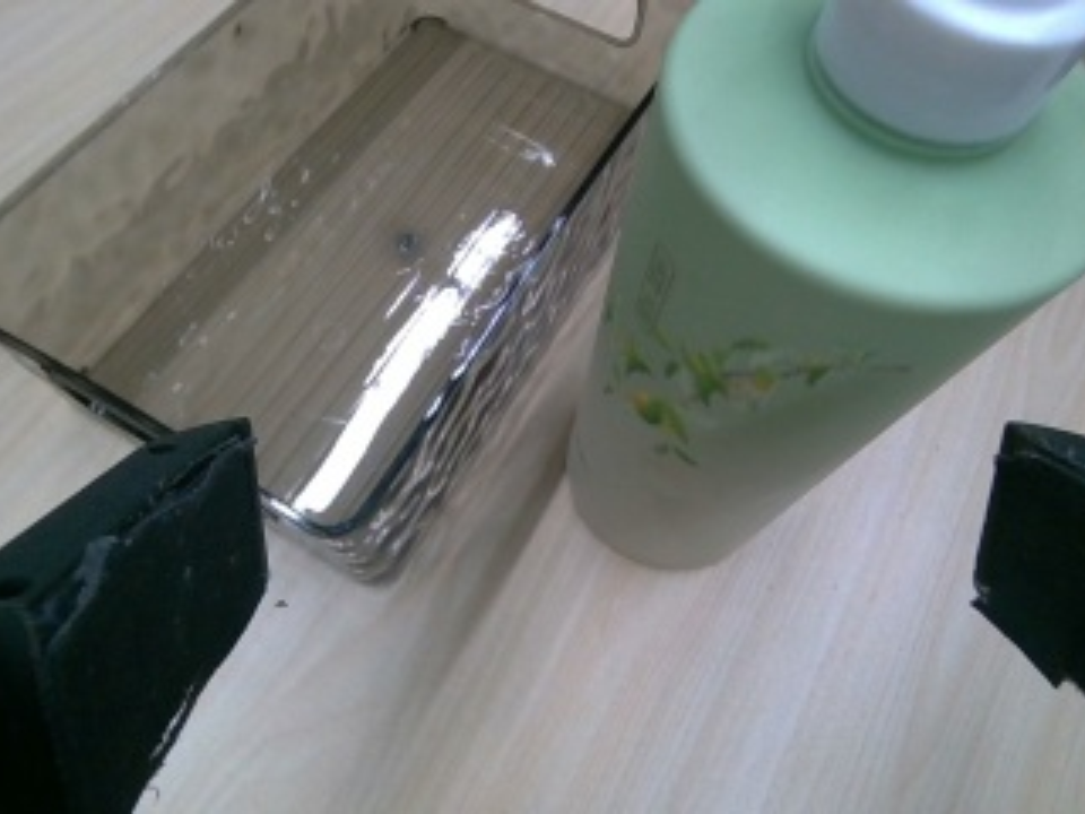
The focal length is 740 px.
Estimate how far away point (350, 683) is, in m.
0.25
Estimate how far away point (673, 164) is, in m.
0.12
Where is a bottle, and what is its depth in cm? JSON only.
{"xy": [883, 178], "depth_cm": 10.9}
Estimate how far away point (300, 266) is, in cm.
31.4
